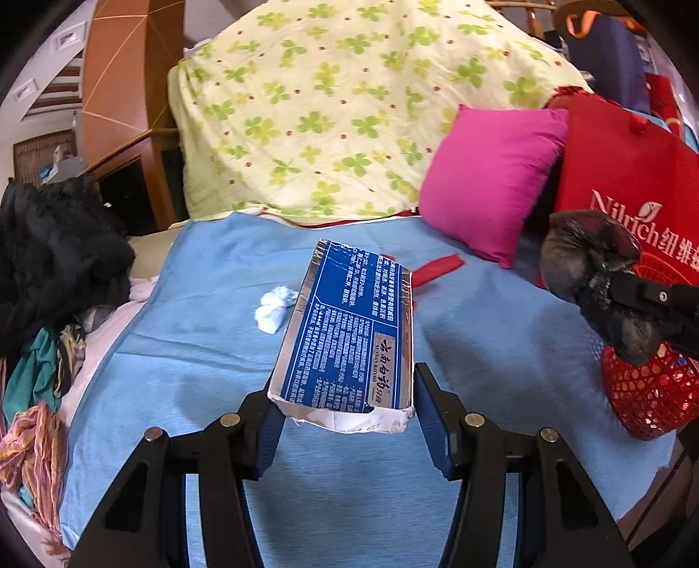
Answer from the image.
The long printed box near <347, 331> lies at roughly 112mm from the camera.
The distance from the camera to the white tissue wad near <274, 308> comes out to 370mm.
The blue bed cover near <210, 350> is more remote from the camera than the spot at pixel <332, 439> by 119mm.
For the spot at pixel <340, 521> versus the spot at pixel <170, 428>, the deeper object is the spot at pixel <170, 428>.
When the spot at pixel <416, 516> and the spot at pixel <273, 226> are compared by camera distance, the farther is the spot at pixel <273, 226>.
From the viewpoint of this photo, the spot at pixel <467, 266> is 449mm away.
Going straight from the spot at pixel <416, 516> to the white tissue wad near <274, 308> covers 312mm.
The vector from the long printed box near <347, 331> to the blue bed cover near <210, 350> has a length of 306mm.
